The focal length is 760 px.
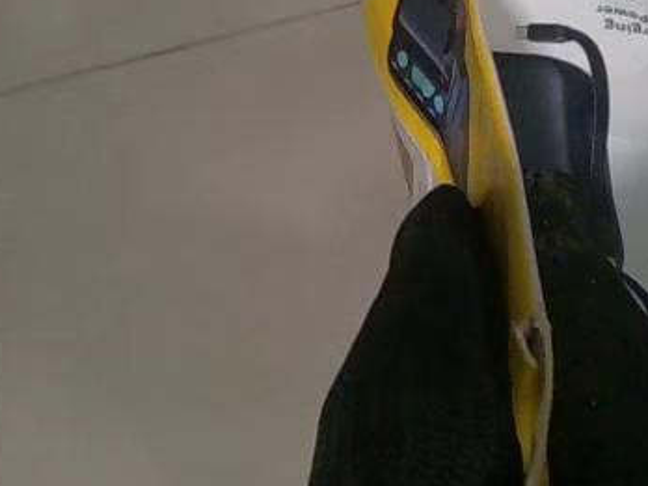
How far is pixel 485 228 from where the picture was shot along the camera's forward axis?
0.279 feet

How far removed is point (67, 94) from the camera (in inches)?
30.86

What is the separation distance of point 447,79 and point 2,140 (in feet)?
2.530

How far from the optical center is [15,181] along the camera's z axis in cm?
78.9

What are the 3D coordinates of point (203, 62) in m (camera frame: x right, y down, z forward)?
(-0.116, -0.176, 0.744)

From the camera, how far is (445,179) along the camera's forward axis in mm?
108

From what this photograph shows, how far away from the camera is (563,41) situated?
0.131 metres

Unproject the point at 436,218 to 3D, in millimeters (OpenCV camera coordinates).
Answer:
(12, -3, 82)

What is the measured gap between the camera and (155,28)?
76.5 centimetres

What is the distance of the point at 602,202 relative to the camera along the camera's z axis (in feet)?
0.378

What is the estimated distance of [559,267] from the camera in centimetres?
7.2

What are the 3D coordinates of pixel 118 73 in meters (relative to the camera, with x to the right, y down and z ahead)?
(-0.203, -0.169, 0.770)

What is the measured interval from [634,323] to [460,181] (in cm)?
3.9

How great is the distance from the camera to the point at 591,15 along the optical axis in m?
0.137
